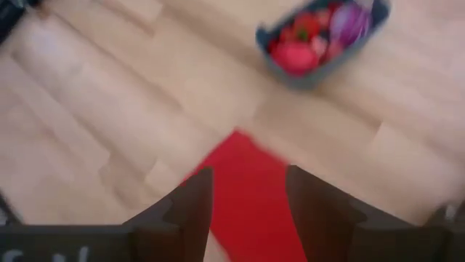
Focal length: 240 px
Aiming the tool tip at the blue tupperware without moving forward requires 9 centimetres right and 1 centimetre up.
The gap between the jaw tips and the red cloth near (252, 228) is about 22 centimetres.
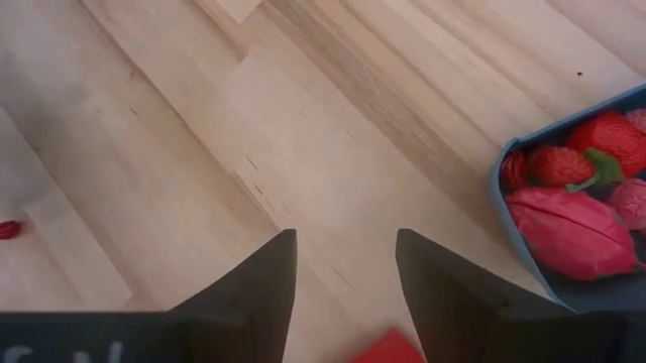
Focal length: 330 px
Aiming the tool tip at the red cloth near (394, 349) without moving forward requires 4 centimetres right and 13 centimetres down.
The gap between the jaw tips and the blue tupperware is about 16 centimetres.
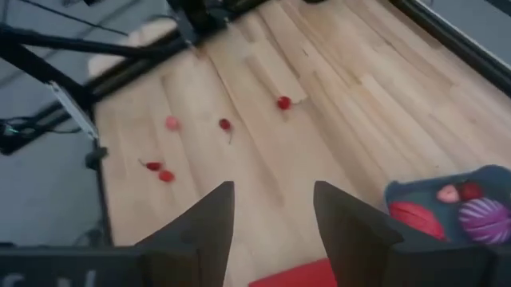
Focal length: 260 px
Aiming the tool tip at the red cloth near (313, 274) without moving forward requires 7 centimetres right and 25 centimetres down.
The gap between the jaw tips and the small red fruit near (284, 103) is about 41 centimetres.
